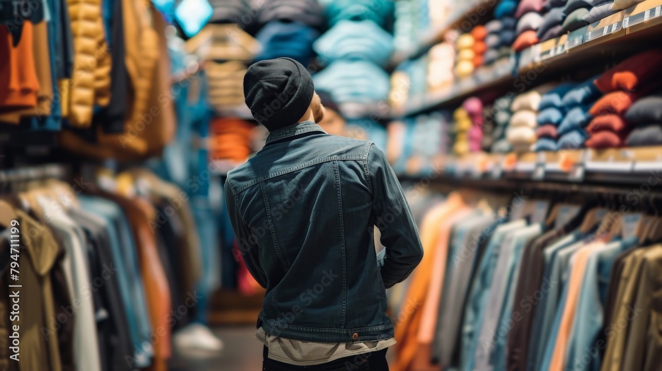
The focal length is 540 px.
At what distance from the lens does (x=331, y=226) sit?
4.39 ft

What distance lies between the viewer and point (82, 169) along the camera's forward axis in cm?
306

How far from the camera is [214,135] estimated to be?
14.9 ft

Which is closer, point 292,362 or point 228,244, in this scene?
point 292,362

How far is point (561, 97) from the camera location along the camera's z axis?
2.23 m

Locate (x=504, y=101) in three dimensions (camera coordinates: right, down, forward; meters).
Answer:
(0.86, -0.42, 2.67)

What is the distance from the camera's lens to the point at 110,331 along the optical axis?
239cm

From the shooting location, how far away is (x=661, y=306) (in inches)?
57.5

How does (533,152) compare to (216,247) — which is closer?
(533,152)

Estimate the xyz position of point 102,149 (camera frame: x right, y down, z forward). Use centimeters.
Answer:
(-129, -20, 306)

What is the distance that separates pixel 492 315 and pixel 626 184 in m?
0.77

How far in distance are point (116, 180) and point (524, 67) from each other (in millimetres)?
2517

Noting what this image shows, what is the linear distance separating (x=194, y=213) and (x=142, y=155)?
1.10 metres

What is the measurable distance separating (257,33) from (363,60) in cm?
106

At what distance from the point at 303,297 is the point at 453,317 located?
142cm

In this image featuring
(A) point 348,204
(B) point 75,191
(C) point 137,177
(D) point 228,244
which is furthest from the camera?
(D) point 228,244

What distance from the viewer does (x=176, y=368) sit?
3.60m

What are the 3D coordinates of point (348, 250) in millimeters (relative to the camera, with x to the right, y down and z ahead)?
(44, 162, 1350)

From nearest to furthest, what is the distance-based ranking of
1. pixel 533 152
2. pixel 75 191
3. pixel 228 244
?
pixel 533 152 < pixel 75 191 < pixel 228 244

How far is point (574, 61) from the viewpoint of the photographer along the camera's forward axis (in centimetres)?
229

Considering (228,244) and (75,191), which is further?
(228,244)

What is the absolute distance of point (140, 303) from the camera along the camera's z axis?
2.77 meters

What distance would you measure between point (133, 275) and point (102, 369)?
1.97 feet
